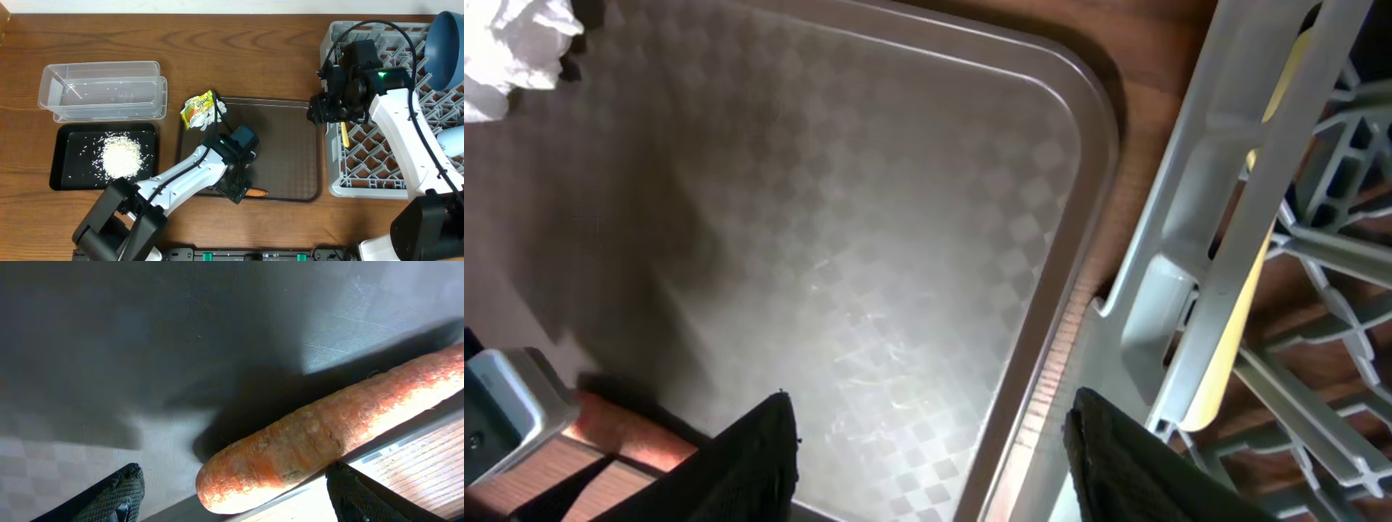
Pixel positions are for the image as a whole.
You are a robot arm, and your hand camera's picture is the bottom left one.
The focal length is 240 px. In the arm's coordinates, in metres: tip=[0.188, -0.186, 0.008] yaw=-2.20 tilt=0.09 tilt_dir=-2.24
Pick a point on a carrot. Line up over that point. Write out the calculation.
Carrot: at (318, 445)
Spot straight below the gripper: (231, 474)
Gap right in the picture ≈ 0.031 m
Gap up in the picture ≈ 0.017 m
Picture right, in the arm's axes = (cos(yaw), sin(yaw)) = (cos(-2.20), sin(-2.20)) = (-0.589, -0.808)
Picture up, in the arm's axes = (-sin(yaw), cos(yaw)) = (0.808, -0.589)
Move = gap right × picture right + gap up × picture up = 0.031 × (-0.589, -0.808) + 0.017 × (0.808, -0.589) = (-0.005, -0.035) m
New position = tip + move = (0.188, -0.186) + (-0.005, -0.035) = (0.183, -0.221) m
Distance to move = √((-0.005)² + (-0.035)²) = 0.035 m
Lined up to begin with (within 0.02 m)? 0.035 ≥ 0.02, so no
